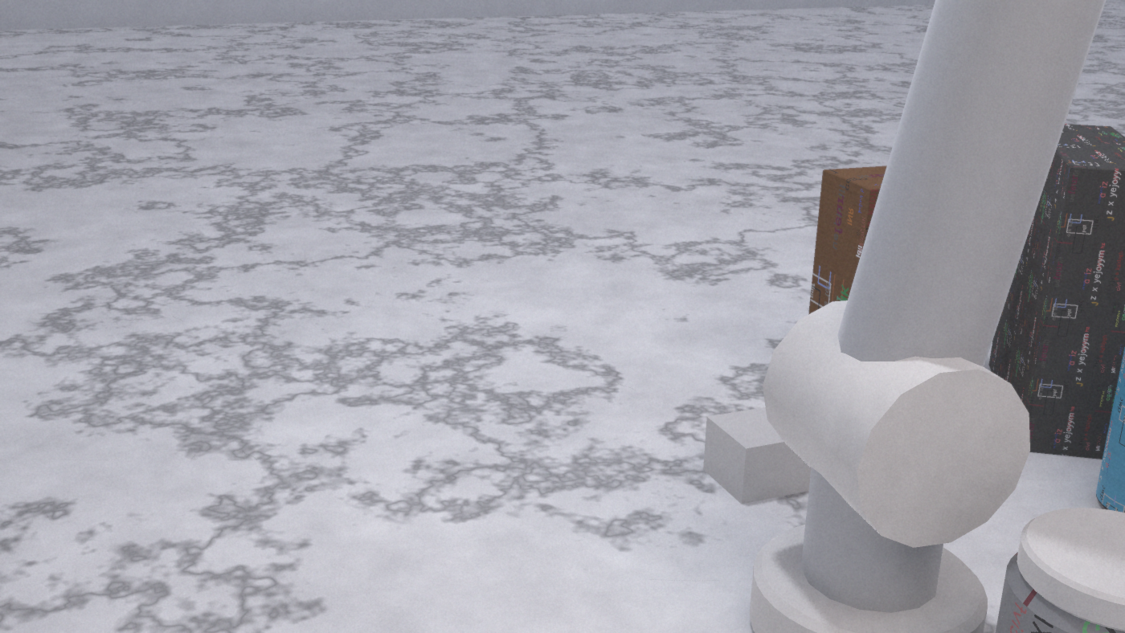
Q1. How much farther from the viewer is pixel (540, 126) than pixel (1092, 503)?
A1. Roughly 118 centimetres.

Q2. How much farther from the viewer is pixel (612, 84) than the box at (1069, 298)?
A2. Roughly 159 centimetres.

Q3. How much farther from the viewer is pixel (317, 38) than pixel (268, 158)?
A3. Roughly 132 centimetres.

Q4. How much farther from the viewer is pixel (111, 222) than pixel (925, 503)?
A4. Roughly 80 centimetres.

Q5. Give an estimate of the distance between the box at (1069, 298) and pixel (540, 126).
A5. My estimate is 125 centimetres.

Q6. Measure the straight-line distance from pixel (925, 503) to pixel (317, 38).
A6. Roughly 269 centimetres in a straight line.

